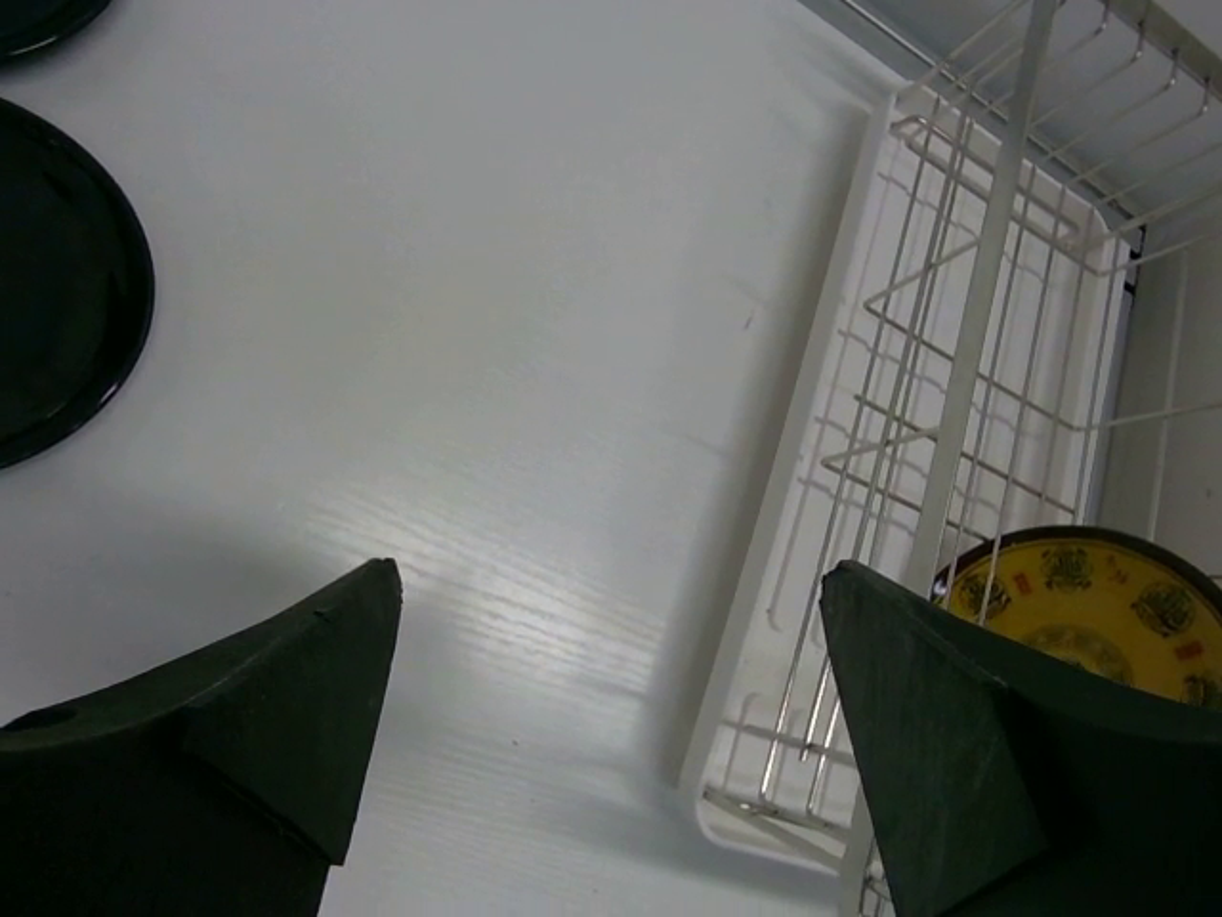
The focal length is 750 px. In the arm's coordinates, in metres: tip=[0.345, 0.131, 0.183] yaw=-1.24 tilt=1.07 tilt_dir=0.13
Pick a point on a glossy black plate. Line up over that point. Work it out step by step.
Glossy black plate: pixel (73, 247)
Spot straight below the gripper: (457, 594)
Offset right in the picture ≈ -0.153 m
Offset up in the picture ≈ 0.131 m
Picture right, in the arm's axes = (cos(yaw), sin(yaw)) = (cos(-1.24), sin(-1.24)) = (0.325, -0.946)
Picture up, in the arm's axes = (-sin(yaw), cos(yaw)) = (0.946, 0.325)
Move = offset right · picture right + offset up · picture up = -0.153 · (0.325, -0.946) + 0.131 · (0.946, 0.325) = (0.074, 0.187) m
Goal = tip + move = (0.345, 0.131) + (0.074, 0.187) = (0.419, 0.318) m
Length of the move = √(0.074² + 0.187²) = 0.201 m
Lined up before the move (within 0.02 m)? 0.201 ≥ 0.02, so no
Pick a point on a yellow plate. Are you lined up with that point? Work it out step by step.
Yellow plate: pixel (1100, 600)
Spot straight below the gripper: (457, 594)
Offset right in the picture ≈ 0.284 m
Offset up in the picture ≈ -0.005 m
Picture right, in the arm's axes = (cos(yaw), sin(yaw)) = (cos(-1.24), sin(-1.24)) = (0.325, -0.946)
Picture up, in the arm's axes = (-sin(yaw), cos(yaw)) = (0.946, 0.325)
Move = offset right · picture right + offset up · picture up = 0.284 · (0.325, -0.946) + (-0.005) · (0.946, 0.325) = (0.088, -0.270) m
Goal = tip + move = (0.345, 0.131) + (0.088, -0.270) = (0.433, -0.139) m
Length of the move = √(0.088² + (-0.270)²) = 0.284 m
Lined up (within 0.02 m)? 0.284 ≥ 0.02, so no
